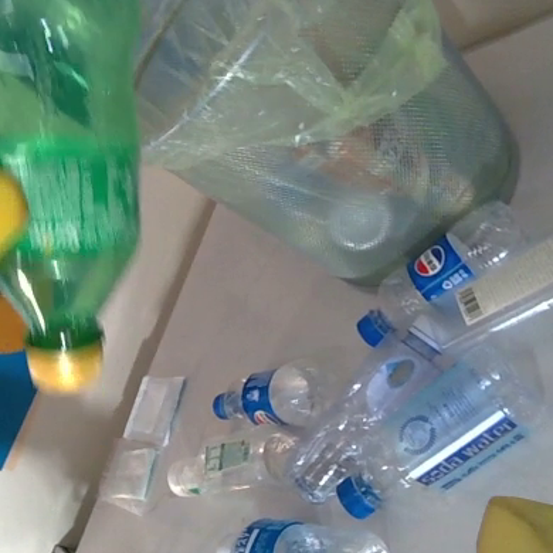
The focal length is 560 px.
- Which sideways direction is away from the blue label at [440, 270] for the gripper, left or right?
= left
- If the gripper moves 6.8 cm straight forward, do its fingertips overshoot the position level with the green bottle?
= nope
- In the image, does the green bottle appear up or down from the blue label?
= up
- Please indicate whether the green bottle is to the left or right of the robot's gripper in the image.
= left
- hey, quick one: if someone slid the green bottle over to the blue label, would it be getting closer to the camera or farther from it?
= farther
